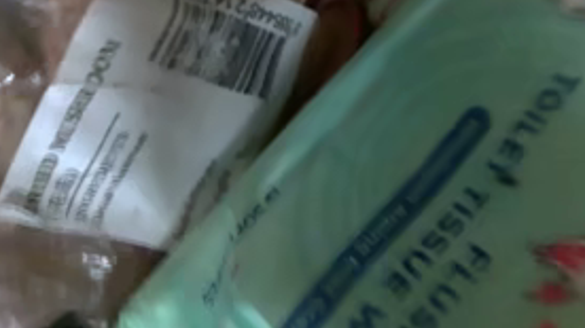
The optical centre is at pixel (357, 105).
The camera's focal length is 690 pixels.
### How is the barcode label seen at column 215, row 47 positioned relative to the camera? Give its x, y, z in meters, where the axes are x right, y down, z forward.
[-0.022, -0.009, 0.109]

